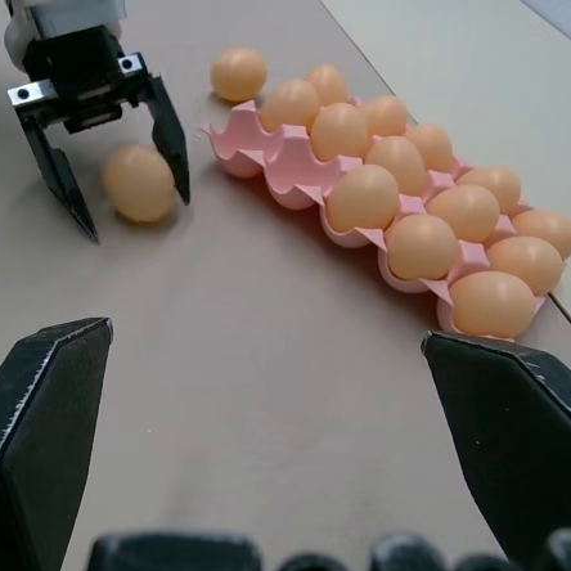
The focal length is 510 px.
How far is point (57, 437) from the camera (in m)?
0.07
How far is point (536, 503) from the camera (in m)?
0.07
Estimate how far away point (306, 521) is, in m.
0.21
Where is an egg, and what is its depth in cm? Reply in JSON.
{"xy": [494, 302], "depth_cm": 26.1}
